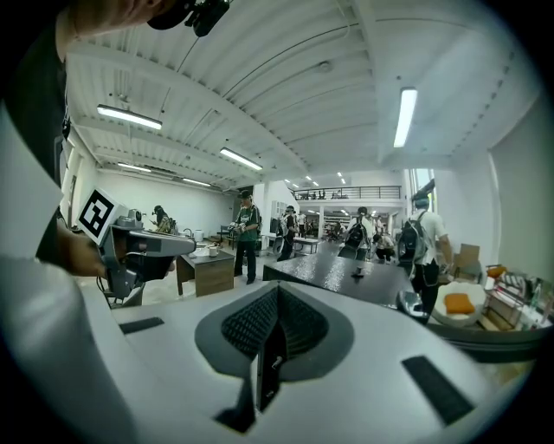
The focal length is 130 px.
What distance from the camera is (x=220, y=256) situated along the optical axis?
1.330 metres

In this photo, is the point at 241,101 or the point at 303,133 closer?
the point at 241,101

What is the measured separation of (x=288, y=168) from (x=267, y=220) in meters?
1.776

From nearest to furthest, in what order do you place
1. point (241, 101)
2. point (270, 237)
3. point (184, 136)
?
point (241, 101), point (184, 136), point (270, 237)

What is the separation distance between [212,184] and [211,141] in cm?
279.9

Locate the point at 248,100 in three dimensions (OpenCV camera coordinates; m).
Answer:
(-0.436, -1.683, 1.416)

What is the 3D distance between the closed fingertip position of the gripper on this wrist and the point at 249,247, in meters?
2.161

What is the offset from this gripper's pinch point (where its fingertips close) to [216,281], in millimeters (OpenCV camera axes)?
(-648, 581, 1120)

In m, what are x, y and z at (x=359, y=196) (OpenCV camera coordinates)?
(2.813, -0.857, 4.129)

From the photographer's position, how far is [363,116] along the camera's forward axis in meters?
1.422

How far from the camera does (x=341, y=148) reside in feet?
7.848

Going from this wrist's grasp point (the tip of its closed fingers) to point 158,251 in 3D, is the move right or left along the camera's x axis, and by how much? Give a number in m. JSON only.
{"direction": "left", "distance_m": 0.164}

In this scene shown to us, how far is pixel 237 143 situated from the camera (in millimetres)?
2560

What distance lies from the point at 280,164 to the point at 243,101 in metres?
2.101

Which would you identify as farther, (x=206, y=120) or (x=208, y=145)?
(x=208, y=145)

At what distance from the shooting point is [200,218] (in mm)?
5141

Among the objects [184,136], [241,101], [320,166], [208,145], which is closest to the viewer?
[241,101]

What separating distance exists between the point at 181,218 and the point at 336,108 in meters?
5.871

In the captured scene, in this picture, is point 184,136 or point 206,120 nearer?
point 206,120

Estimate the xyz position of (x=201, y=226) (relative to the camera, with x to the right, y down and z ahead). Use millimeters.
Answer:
(-3387, 255, 5190)

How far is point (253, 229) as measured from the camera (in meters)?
2.160

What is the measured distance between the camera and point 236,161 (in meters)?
3.476

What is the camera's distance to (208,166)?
366.9 cm

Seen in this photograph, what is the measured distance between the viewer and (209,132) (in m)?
2.110

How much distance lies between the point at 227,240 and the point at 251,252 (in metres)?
3.610

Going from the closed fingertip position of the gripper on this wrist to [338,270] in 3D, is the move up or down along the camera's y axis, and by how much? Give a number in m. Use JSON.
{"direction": "down", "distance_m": 0.089}

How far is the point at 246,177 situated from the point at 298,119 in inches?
127.89
